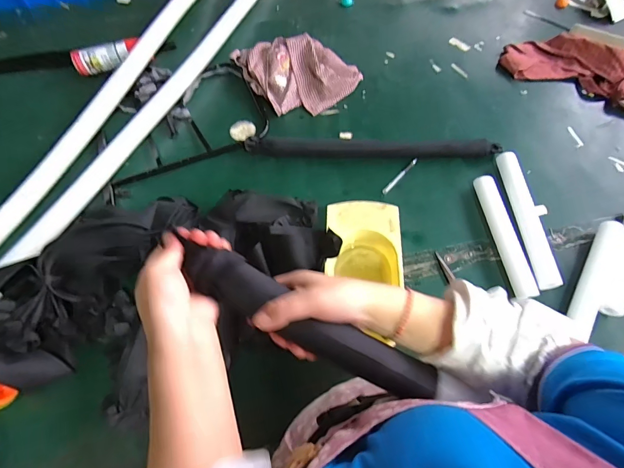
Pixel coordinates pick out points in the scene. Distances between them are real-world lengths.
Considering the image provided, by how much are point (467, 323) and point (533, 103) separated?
92.5cm

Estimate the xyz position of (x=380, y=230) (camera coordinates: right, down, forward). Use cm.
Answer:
(13.7, -0.7, 68.8)

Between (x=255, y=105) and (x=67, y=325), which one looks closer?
(x=67, y=325)

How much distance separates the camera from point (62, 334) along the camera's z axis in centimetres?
71.2

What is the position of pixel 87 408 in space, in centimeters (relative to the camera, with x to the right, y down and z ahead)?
(-40.8, 32.1, 70.1)

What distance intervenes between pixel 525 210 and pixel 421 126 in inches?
13.48

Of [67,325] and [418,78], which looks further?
[418,78]

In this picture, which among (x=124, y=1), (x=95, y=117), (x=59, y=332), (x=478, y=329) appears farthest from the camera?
(x=124, y=1)

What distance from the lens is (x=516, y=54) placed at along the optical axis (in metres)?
0.995

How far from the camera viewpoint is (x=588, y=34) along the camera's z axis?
0.942 meters

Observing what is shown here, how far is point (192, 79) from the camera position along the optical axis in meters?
1.076

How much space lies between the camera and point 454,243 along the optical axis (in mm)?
768

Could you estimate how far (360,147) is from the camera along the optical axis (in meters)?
0.906

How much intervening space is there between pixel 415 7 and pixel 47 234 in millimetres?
1224

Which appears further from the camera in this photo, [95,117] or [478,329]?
[95,117]

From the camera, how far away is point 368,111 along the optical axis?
97.9cm

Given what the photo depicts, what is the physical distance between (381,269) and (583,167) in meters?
0.614

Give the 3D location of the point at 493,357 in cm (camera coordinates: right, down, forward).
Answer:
(17.0, 11.6, 31.5)

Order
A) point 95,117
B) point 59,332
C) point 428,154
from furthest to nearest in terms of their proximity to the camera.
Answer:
1. point 95,117
2. point 428,154
3. point 59,332

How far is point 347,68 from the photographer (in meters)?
1.000

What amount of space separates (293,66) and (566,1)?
0.974 m

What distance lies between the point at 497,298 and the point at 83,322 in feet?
2.428

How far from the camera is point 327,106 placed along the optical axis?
1.005 m
